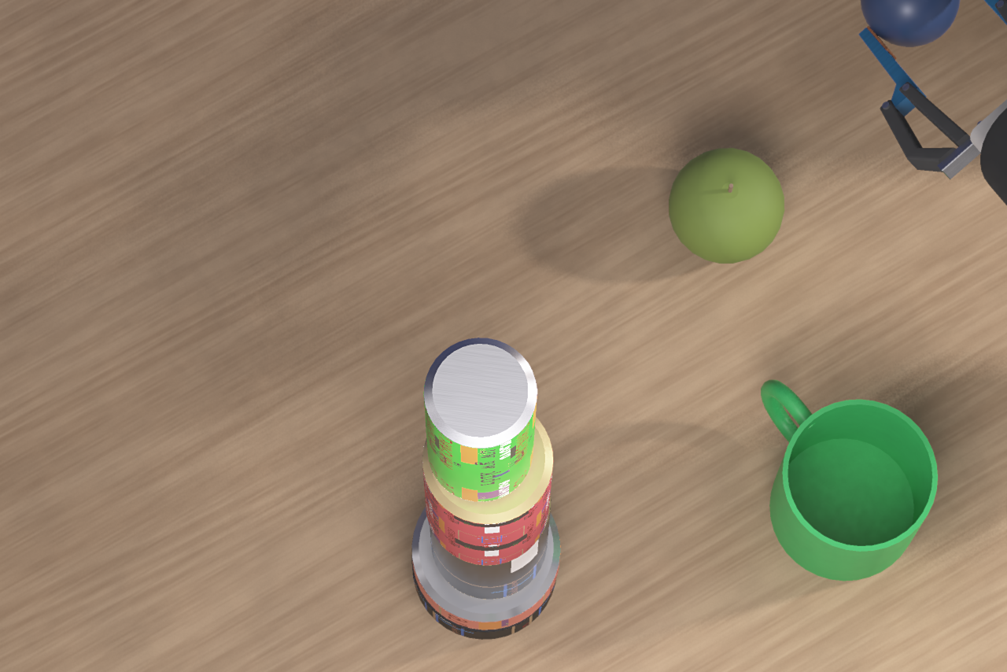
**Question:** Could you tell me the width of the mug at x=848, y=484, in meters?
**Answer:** about 0.09 m

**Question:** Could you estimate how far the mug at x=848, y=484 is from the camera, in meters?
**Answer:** about 2.10 m

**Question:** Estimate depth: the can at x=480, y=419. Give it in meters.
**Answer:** about 1.65 m

